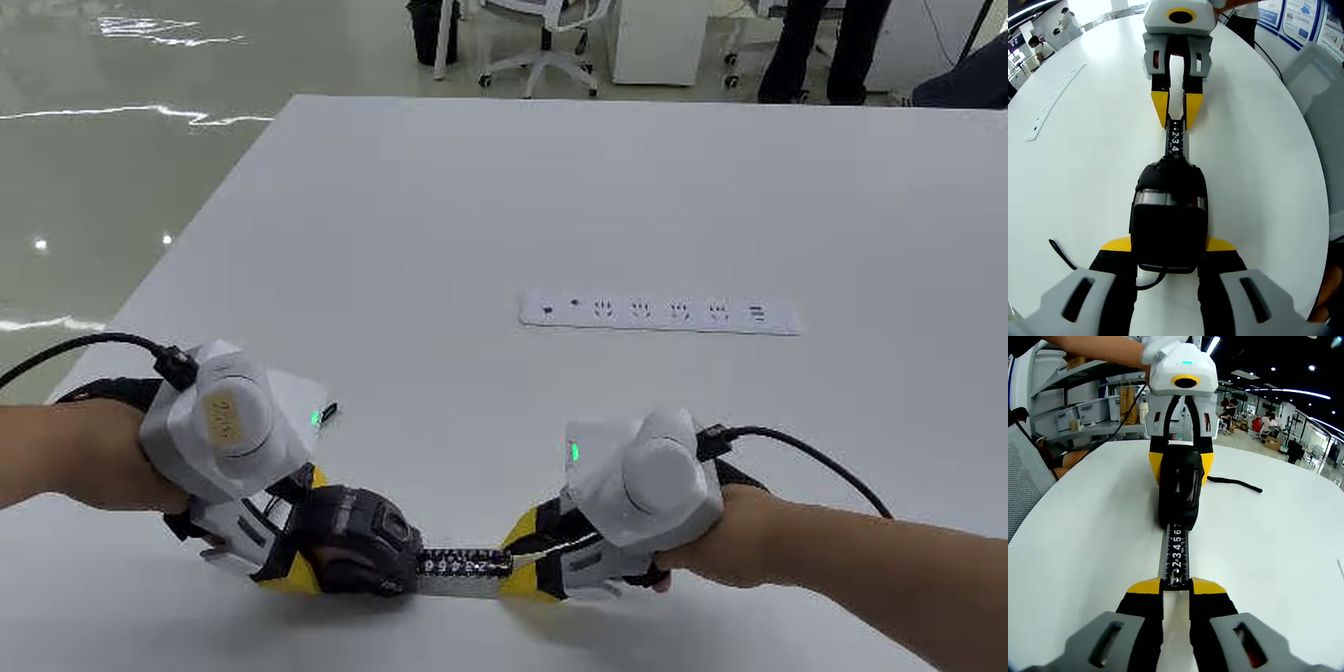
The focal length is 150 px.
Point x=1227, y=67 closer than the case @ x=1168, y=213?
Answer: no
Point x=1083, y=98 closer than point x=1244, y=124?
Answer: no
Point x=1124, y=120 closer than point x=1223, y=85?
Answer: yes
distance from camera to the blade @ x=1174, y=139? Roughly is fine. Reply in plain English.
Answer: About 18 cm from the camera.
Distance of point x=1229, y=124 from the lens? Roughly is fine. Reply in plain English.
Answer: 20 cm.
